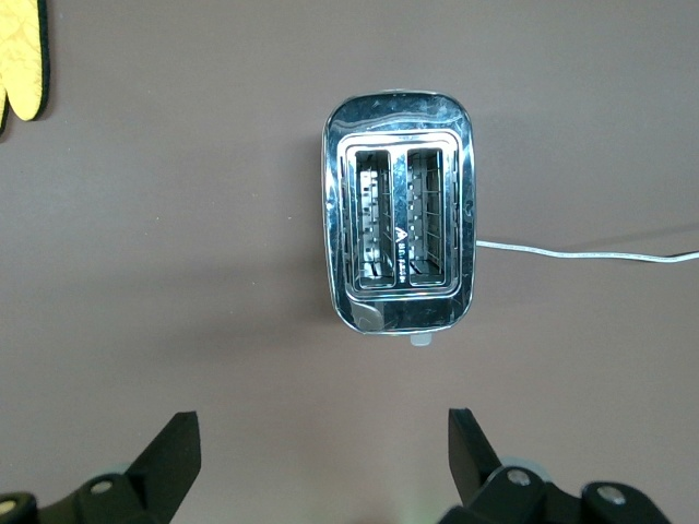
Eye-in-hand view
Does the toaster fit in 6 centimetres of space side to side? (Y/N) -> N
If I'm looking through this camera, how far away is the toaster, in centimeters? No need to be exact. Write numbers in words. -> forty-three centimetres
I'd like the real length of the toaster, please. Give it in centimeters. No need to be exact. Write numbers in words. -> twenty-five centimetres
